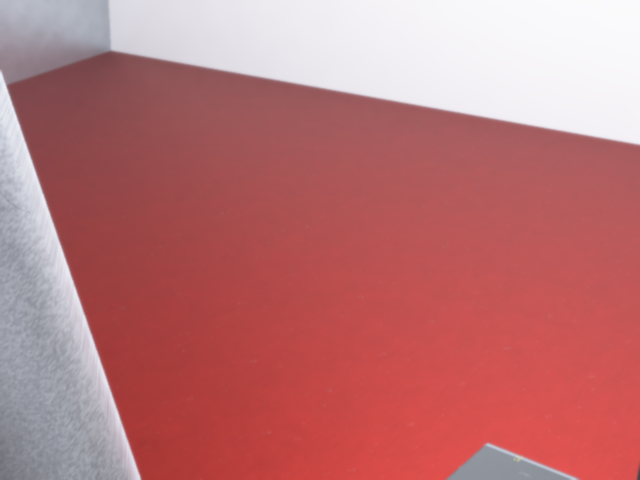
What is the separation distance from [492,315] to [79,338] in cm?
226.2

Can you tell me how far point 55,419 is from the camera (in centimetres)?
27.8

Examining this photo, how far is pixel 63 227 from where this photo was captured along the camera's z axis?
288.9 cm

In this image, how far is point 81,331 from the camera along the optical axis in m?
0.294

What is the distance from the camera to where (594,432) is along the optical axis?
209.5 centimetres

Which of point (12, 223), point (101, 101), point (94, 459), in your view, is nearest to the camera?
point (12, 223)

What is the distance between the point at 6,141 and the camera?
0.266 metres

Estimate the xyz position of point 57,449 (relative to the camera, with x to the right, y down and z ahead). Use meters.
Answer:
(-0.062, 0.050, 0.280)

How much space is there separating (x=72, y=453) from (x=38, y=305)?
0.123ft

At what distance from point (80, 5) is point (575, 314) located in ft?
8.026

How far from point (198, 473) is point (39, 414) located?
1.719m

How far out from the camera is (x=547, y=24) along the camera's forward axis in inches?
141.41

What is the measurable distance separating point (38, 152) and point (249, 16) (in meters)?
1.054

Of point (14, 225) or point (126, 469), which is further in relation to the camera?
point (126, 469)

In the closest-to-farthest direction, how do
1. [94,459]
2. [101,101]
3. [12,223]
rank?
1. [12,223]
2. [94,459]
3. [101,101]

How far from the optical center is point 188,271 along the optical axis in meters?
2.673

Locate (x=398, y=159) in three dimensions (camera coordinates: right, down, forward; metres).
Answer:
(0.226, -0.232, 3.401)

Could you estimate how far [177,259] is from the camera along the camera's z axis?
107.56 inches

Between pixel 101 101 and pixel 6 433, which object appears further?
pixel 101 101

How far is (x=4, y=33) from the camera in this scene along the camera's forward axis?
3945mm

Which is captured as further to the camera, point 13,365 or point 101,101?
point 101,101

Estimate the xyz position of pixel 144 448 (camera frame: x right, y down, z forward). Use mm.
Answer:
(-300, 356, 2017)

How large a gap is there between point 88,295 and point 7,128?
232.7 cm
